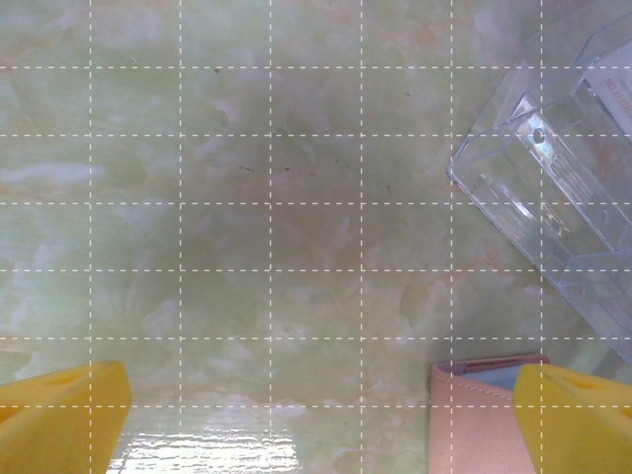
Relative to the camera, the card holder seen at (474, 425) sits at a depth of 6.5 inches.
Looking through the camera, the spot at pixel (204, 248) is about 5.9 inches away.
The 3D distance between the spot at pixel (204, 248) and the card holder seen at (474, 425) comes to 5.4 inches.
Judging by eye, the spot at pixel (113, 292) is 5.4 inches from the camera.
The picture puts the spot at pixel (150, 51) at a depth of 5.7 inches.
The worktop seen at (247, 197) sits 6.2 inches from the camera.
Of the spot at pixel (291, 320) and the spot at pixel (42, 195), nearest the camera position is the spot at pixel (42, 195).
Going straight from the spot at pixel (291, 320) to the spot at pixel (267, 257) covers 1.1 inches.
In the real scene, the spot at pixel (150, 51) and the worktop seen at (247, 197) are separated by 2.6 inches, point to point.
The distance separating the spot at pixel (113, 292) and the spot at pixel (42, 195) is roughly 1.6 inches.
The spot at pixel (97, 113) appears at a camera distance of 5.4 inches.
